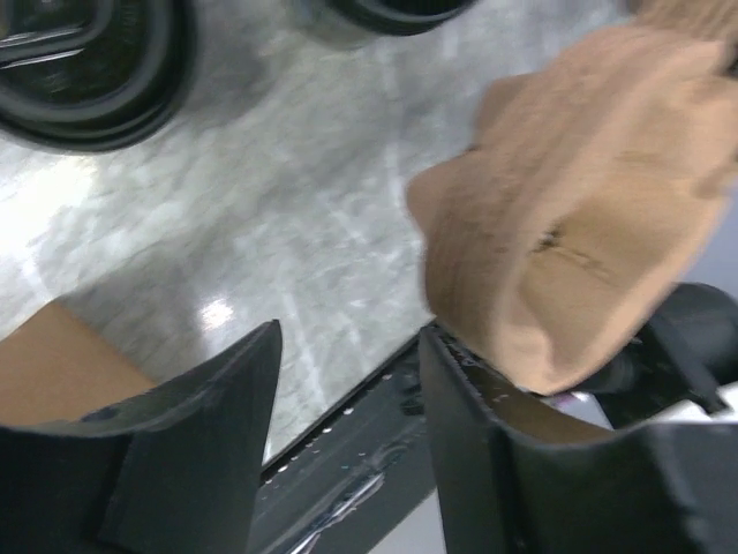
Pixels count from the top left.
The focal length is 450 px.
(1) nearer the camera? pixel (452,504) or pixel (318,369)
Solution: pixel (452,504)
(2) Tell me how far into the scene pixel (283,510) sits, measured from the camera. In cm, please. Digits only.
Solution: 33.3
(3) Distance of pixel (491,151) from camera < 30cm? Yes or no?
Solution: yes
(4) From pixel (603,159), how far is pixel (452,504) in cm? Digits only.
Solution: 8.5
